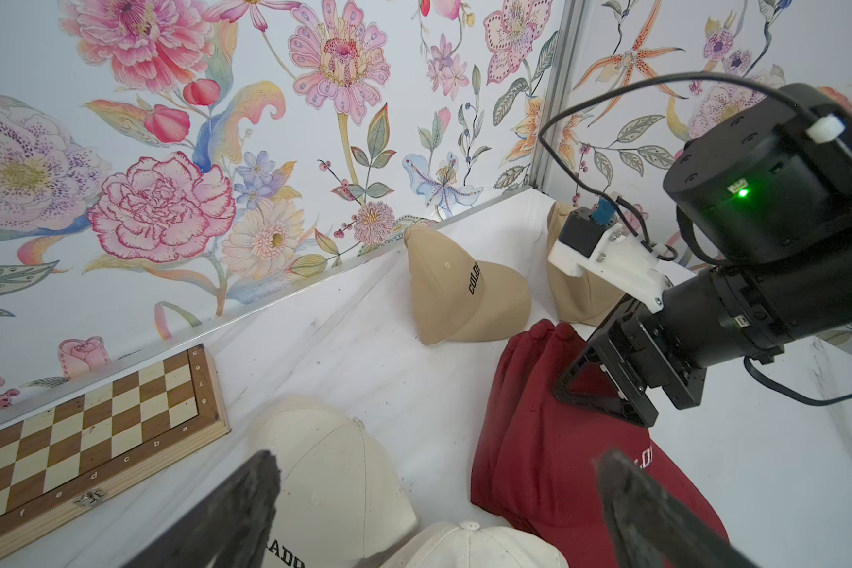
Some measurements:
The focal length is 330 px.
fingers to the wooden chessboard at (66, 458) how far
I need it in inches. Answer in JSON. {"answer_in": 17.6}
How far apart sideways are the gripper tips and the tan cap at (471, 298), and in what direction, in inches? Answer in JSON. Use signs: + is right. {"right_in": 1.8}
